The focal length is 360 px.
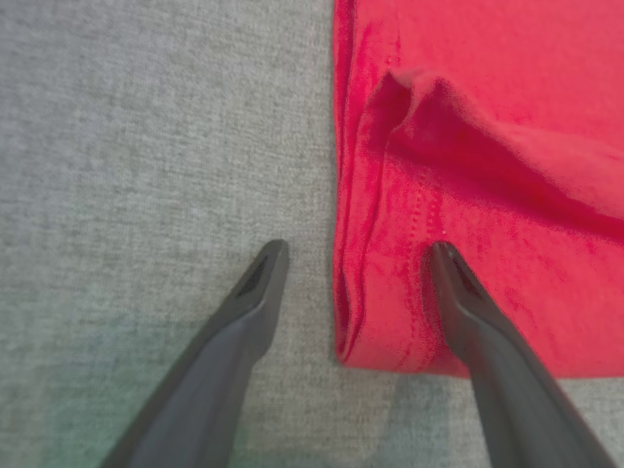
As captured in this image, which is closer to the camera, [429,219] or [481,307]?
[481,307]

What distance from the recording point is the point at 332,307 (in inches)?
3.69

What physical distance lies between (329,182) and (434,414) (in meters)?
0.071

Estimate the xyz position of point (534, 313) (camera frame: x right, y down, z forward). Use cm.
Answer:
(6.6, 2.4, 9.9)

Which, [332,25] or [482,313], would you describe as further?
[332,25]

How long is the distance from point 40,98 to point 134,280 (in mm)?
49

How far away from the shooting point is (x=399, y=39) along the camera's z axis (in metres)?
0.109

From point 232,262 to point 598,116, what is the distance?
0.144 m

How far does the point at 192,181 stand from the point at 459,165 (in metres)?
0.072

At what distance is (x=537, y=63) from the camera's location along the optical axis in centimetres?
12.3

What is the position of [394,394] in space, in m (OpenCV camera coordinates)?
(0.022, 0.043, 0.093)

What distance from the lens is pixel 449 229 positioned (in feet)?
0.326

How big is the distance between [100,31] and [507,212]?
123 millimetres

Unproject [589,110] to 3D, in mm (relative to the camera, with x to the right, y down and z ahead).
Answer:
(106, -48, 123)

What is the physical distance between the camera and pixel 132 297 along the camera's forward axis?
8.5cm

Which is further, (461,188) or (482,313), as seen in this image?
(461,188)

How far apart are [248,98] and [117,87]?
1.27 inches

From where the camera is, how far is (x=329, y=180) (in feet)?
0.325

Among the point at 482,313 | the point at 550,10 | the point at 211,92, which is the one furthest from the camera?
the point at 550,10

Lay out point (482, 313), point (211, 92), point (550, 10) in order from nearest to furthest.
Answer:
point (482, 313) → point (211, 92) → point (550, 10)

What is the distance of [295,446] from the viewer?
0.286 ft

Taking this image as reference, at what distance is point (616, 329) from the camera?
0.102m

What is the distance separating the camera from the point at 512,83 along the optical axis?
0.118 meters
